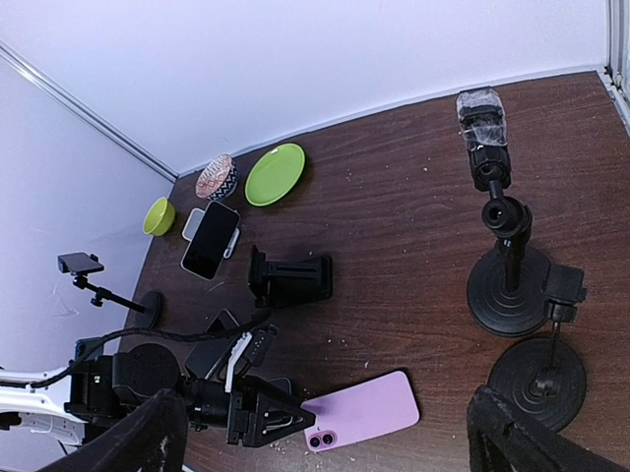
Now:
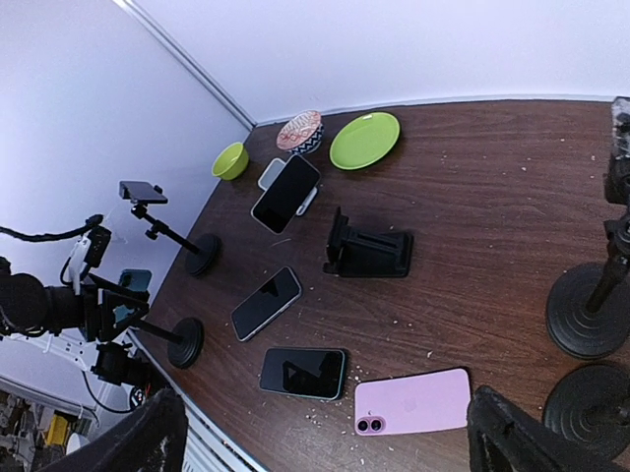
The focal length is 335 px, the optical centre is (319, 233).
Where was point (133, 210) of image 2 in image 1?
[75, 282]
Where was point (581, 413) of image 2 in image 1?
[523, 388]
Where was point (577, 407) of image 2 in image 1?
[518, 383]
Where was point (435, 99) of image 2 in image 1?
[336, 120]
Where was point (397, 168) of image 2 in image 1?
[308, 195]
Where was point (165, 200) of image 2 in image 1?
[102, 267]
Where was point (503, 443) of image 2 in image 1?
on the gripper
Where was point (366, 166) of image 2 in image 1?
[279, 199]
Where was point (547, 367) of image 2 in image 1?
[481, 352]
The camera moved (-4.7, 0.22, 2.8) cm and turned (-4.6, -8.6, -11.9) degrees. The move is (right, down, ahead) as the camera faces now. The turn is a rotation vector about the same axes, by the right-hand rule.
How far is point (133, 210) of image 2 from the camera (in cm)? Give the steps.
Same point in image 1: (75, 282)
Lens distortion: too large to triangulate
Estimated depth ~ 62.2 cm
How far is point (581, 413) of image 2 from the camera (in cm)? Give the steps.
Same point in image 1: (523, 388)
Lens distortion: too large to triangulate
Estimated depth ~ 22.8 cm
